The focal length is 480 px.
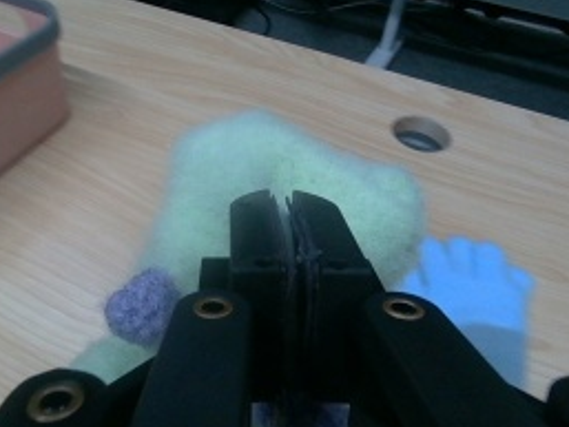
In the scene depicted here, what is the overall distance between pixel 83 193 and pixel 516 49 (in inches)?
73.58

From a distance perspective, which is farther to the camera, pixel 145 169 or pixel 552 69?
pixel 552 69

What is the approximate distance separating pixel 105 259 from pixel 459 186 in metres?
0.268

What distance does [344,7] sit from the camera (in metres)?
1.980

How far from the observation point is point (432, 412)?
0.163ft

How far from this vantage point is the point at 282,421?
8.1cm

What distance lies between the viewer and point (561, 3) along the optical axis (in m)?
1.444

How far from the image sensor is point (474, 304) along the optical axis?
0.979 feet

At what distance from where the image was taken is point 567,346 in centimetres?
30.0

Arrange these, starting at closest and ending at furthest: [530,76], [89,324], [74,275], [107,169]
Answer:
[89,324] < [74,275] < [107,169] < [530,76]

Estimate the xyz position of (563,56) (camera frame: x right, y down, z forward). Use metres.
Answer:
(0.987, -0.562, 1.822)

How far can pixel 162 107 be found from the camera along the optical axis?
41.8 centimetres

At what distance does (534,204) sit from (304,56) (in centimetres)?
25.6

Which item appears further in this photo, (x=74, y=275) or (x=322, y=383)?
(x=74, y=275)

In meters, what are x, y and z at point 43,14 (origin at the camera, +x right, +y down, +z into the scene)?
(-0.184, -0.153, 0.348)

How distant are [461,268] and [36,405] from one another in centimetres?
30.1

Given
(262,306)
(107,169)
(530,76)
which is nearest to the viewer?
(262,306)

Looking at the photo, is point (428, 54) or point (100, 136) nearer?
point (100, 136)

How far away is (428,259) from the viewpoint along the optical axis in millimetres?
323

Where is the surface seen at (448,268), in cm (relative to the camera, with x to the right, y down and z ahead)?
(10.2, 3.5, 31.7)

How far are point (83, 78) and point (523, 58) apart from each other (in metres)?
1.748

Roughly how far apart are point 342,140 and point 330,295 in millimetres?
346

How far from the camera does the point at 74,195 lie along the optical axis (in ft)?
1.102
